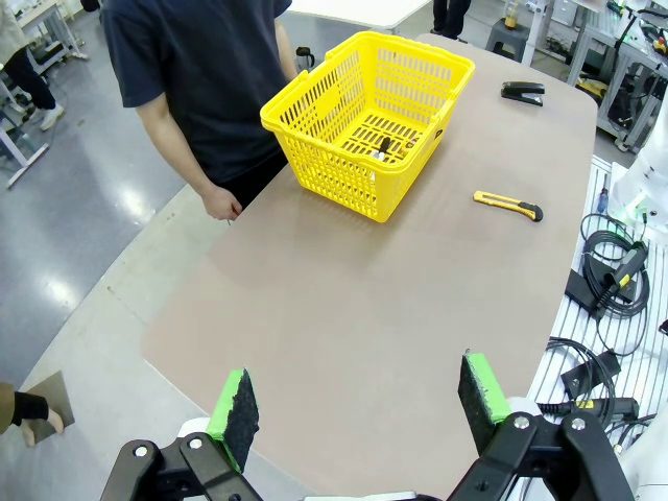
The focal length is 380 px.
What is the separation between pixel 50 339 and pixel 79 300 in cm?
27.6

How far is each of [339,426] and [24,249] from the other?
240.7 cm

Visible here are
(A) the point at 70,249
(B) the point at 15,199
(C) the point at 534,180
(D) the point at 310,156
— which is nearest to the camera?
(D) the point at 310,156

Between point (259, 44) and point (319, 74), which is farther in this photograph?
point (259, 44)

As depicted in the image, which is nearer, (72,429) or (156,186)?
(72,429)

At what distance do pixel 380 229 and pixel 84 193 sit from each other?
86.39 inches

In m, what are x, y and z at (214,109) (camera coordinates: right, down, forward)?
(-0.256, -0.315, 0.756)

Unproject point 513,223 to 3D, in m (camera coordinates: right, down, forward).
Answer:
(0.343, -0.056, 0.659)

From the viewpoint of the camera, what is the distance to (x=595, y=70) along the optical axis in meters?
2.137

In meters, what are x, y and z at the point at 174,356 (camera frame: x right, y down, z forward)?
(-0.259, 0.170, 0.571)

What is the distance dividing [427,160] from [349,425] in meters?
0.505

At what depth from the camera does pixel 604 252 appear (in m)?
0.771

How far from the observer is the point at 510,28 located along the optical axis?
6.383ft

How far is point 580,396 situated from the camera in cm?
59.4

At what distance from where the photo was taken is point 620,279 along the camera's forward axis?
679mm

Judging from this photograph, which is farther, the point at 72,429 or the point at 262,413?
the point at 72,429

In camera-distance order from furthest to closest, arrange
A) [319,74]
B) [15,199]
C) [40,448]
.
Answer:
[15,199] > [40,448] > [319,74]

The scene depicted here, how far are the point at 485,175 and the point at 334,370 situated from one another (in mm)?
488

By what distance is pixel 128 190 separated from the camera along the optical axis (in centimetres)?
201.0

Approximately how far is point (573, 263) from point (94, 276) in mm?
2056

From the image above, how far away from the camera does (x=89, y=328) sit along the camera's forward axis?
5.071 ft

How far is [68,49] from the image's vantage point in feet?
10.238

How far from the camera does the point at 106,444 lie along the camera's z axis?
1.266 metres
